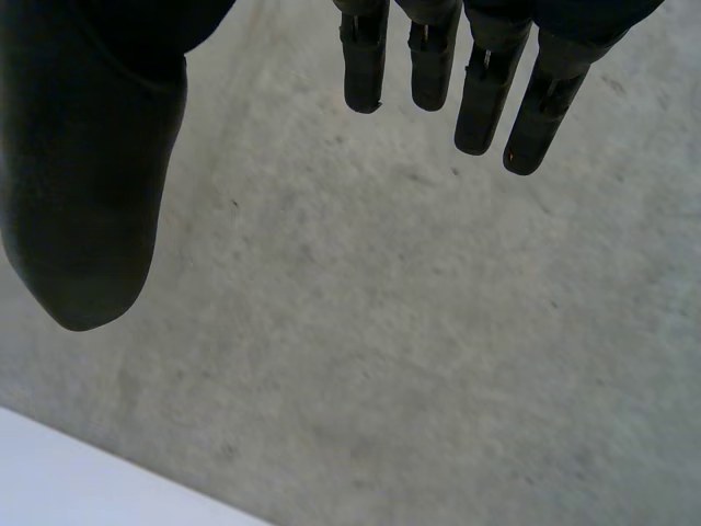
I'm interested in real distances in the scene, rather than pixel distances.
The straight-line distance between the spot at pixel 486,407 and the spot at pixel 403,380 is 5.1 inches.
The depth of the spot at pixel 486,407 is 25.2 inches.
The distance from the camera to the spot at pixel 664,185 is 25.1 inches.
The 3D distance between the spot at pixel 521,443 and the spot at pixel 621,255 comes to 12.5 inches.
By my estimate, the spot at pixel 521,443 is 25.1 inches from the camera.
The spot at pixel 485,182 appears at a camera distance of 25.4 inches.
